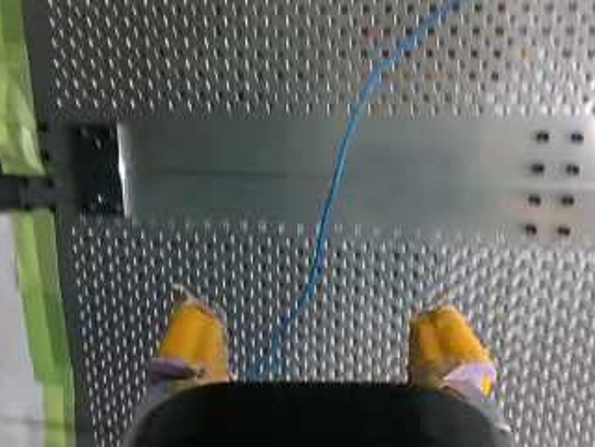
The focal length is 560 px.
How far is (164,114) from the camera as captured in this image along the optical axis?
0.575 m

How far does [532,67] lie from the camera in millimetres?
505

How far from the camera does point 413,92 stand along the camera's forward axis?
52.7cm

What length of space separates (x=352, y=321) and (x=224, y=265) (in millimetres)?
150

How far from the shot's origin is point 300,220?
57.6 centimetres

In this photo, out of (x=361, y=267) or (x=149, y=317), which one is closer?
(x=361, y=267)

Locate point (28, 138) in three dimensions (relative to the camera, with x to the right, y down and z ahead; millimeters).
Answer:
(-283, -89, 603)

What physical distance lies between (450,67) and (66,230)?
1.433ft

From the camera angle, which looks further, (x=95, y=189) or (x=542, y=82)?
(x=95, y=189)

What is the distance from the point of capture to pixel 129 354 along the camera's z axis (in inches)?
25.59

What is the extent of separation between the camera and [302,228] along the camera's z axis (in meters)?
0.578

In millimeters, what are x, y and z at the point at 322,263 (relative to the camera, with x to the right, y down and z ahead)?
(26, 42, 583)

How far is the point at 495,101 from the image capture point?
0.517 m

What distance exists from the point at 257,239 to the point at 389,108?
7.42 inches

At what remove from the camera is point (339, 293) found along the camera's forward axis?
587 mm

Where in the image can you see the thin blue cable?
(333, 192)

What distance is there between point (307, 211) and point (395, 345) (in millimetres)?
171

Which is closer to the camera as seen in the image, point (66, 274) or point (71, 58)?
point (71, 58)
